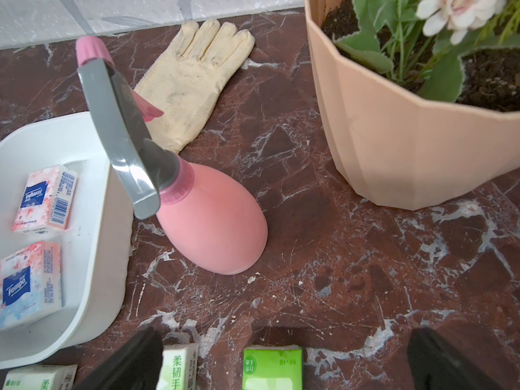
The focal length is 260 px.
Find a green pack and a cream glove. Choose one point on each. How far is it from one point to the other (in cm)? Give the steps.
Green pack: pixel (271, 376), depth ≈ 22.0 cm
Cream glove: pixel (183, 82), depth ≈ 39.2 cm
Difference in the image plane ≈ 32.7 cm
Depth difference = 39.2 − 22.0 = 17.2 cm
Distance = √(difference in the image plane² + depth difference²) = √(32.7² + 17.2²) = 36.9 cm
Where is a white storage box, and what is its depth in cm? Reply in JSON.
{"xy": [85, 316], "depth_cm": 23.1}
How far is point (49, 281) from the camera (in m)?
0.29
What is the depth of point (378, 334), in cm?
24.5
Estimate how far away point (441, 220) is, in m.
0.27
